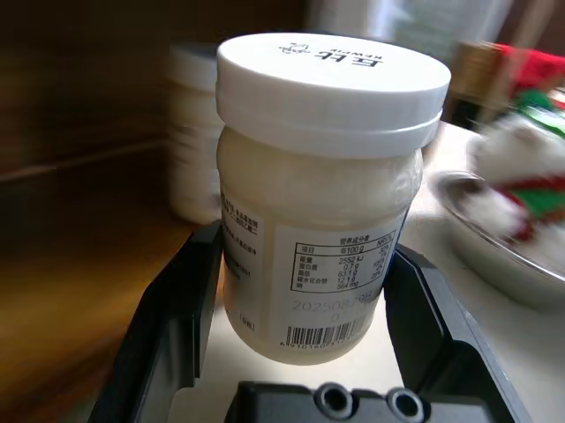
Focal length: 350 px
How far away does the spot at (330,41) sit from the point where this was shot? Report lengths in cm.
9.3 cm
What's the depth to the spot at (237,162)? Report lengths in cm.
7.7 cm
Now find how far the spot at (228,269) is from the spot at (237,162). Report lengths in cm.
3.7 cm
